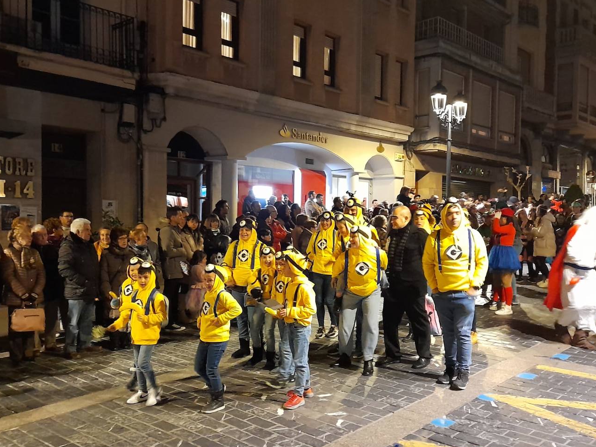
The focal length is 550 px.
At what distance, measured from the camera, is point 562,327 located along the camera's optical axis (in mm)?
8972

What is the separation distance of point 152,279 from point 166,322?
0.47 metres

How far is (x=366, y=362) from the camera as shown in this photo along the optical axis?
6780mm

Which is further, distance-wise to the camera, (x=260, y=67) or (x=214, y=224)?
(x=260, y=67)

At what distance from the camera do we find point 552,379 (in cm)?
665

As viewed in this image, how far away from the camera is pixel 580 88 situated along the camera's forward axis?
30.5m

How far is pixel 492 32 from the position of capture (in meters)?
26.6

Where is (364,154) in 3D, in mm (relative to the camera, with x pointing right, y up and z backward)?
(2413, 2514, -20085)

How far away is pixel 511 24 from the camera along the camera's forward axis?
87.1 ft

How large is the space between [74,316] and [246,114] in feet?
31.1

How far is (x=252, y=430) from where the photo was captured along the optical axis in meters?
5.00

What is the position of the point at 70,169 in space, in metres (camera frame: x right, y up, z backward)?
(-5.39, 1.29, -13.00)

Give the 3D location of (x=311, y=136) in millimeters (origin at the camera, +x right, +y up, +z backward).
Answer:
(440, 2855, -17954)

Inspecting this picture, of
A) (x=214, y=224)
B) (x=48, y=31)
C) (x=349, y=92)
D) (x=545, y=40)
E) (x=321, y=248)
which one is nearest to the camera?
(x=321, y=248)

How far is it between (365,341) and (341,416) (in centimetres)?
153

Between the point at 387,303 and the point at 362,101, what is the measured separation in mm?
13424

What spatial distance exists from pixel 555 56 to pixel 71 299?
101ft

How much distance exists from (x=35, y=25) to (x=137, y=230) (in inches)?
232

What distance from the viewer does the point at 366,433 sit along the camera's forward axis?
195 inches

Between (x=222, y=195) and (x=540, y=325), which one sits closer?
(x=540, y=325)

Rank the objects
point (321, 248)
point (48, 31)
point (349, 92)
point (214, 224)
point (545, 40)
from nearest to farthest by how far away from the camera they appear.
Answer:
1. point (321, 248)
2. point (214, 224)
3. point (48, 31)
4. point (349, 92)
5. point (545, 40)

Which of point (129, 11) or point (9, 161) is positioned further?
point (129, 11)

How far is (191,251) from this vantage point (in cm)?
939
